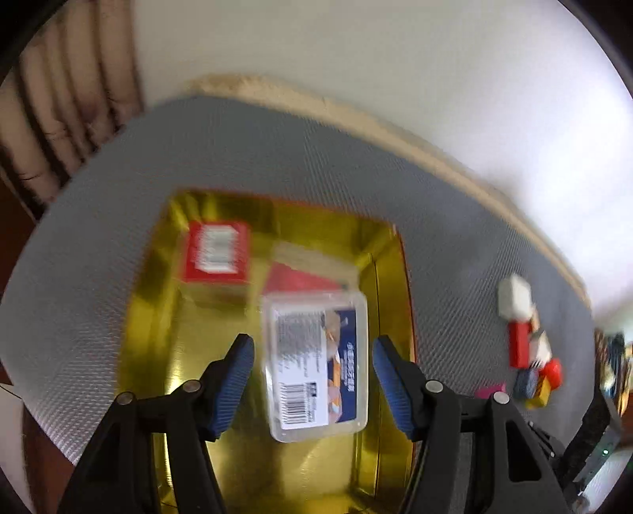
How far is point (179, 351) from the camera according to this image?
15.8 centimetres

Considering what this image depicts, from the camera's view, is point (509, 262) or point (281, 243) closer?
point (281, 243)

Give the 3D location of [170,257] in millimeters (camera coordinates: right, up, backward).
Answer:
(-107, 11, -162)

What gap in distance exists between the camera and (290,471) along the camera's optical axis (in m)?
0.140

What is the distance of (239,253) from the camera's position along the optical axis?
15.3 centimetres

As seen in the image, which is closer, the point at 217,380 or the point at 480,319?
the point at 217,380

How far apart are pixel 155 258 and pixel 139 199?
4.71 inches

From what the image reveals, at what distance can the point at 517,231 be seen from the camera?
333 mm

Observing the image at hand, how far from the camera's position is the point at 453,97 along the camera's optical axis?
26.7cm

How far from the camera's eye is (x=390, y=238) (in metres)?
0.186

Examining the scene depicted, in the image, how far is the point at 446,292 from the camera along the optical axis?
23.7 centimetres

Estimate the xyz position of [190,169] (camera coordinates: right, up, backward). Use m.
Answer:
(-0.138, 0.116, -0.232)

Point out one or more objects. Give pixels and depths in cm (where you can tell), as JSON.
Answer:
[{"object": "clear plastic labelled box", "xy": [316, 363]}, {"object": "gold-lined red toffee tin", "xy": [390, 285], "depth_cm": 17.7}]

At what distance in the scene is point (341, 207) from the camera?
0.832 feet

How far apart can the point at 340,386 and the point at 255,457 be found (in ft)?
0.302

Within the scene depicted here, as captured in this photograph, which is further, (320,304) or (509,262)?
(509,262)

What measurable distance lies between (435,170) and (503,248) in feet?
0.550

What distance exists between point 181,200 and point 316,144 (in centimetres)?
20.4
